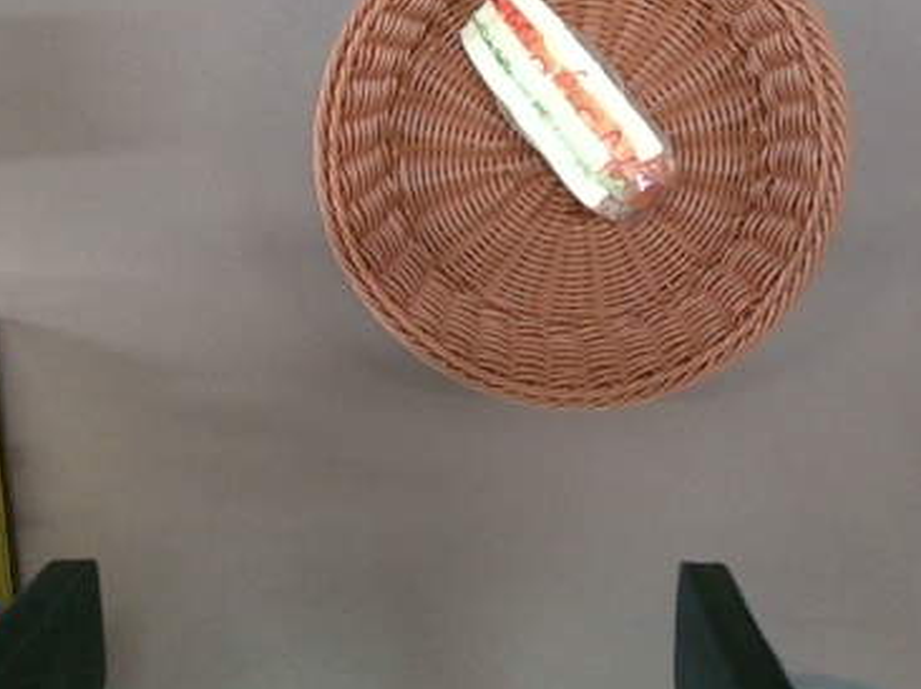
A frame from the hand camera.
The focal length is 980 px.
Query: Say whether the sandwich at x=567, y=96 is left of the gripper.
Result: no
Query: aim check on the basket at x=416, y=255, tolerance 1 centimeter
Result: no
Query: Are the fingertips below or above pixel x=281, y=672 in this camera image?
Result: above
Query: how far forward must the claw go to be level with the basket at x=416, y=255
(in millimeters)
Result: 437 millimeters
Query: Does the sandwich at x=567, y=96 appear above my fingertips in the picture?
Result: yes
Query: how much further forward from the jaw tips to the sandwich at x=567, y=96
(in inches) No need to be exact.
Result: 13 inches
